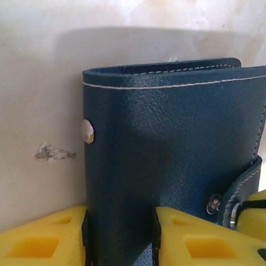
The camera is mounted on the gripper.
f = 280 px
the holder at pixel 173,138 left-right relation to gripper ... right
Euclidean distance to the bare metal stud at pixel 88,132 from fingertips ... 4 cm
